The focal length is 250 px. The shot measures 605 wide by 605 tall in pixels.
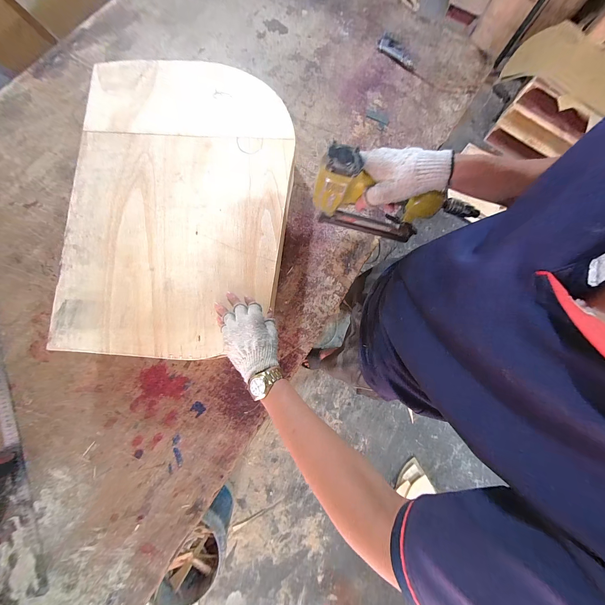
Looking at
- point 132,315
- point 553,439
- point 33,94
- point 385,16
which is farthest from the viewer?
point 385,16

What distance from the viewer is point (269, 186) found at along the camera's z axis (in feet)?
1.809

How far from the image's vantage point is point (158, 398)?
0.560 metres

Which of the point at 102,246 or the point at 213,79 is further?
the point at 213,79

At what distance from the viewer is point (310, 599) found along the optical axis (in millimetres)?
1046

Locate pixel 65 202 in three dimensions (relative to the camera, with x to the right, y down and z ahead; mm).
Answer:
(-594, -250, 636)

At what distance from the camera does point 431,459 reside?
1.225m

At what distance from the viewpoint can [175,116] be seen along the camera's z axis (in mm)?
574

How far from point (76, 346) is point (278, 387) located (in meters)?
0.382

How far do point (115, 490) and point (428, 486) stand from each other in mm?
1253

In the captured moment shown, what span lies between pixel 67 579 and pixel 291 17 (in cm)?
149.1

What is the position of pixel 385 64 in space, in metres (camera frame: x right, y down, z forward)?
(0.250, -0.712, 0.761)

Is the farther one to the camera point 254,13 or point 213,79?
point 254,13

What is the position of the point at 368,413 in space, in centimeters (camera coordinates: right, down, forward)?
(32.8, 55.1, 126.6)

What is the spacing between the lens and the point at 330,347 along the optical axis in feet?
4.331

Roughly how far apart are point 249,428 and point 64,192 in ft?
2.428

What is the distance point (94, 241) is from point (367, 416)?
1.261 metres

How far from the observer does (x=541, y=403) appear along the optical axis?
0.177 meters

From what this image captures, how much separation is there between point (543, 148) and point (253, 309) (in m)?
1.957

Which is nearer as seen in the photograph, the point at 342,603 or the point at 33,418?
the point at 33,418

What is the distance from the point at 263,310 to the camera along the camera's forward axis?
493 millimetres

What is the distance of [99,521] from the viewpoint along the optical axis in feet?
1.646

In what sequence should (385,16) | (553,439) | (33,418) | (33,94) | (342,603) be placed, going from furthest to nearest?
1. (342,603)
2. (385,16)
3. (33,94)
4. (33,418)
5. (553,439)
